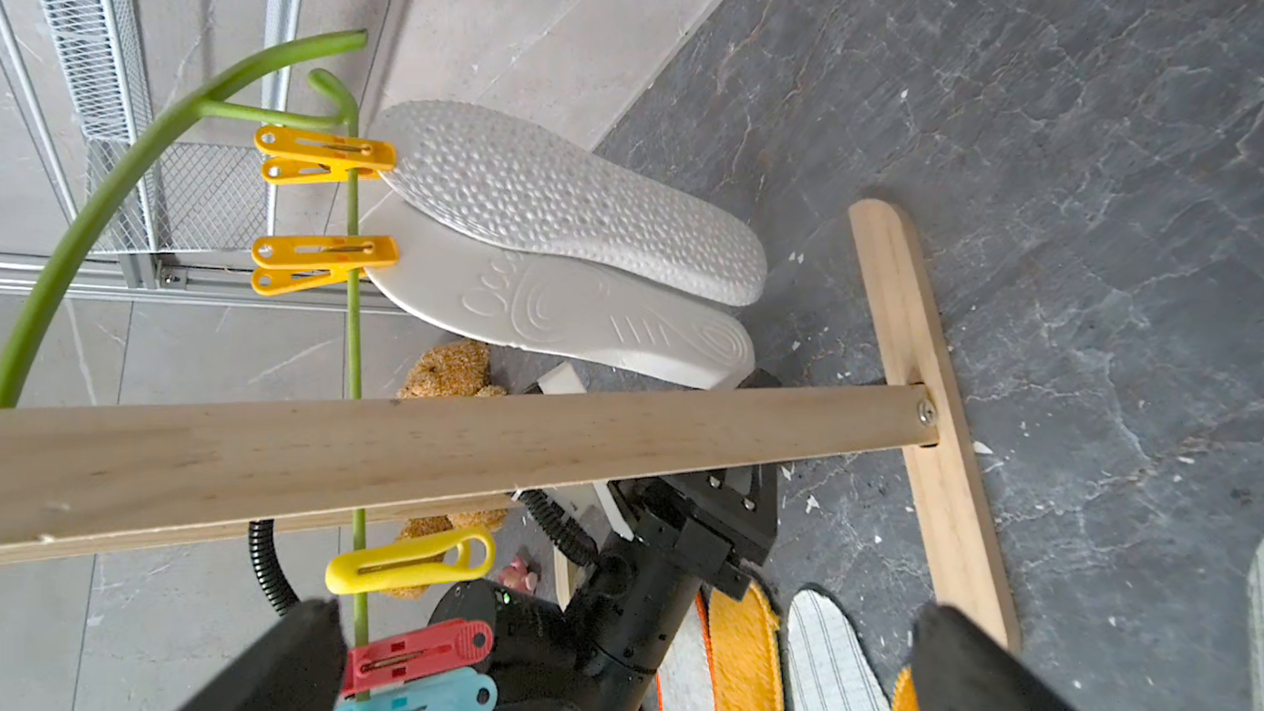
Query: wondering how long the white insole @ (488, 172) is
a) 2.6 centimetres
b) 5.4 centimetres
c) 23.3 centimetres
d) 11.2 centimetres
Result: c)
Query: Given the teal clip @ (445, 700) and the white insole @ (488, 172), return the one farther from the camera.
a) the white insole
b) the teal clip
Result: a)
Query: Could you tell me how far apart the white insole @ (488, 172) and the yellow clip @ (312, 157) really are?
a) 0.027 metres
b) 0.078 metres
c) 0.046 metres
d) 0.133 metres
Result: b)
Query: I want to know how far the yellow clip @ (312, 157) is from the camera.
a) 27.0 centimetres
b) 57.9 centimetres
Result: a)
